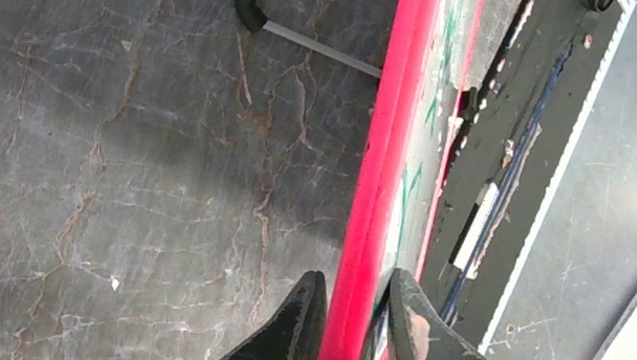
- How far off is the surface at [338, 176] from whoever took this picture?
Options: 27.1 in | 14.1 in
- 14.1 in
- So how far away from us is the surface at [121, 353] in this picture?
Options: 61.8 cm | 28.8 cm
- 28.8 cm
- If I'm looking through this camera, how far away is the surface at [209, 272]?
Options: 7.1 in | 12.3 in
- 12.3 in
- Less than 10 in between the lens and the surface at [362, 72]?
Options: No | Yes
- No
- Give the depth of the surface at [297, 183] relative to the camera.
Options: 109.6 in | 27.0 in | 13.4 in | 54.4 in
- 13.4 in
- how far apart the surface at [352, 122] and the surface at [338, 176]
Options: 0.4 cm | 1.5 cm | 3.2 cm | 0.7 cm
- 3.2 cm
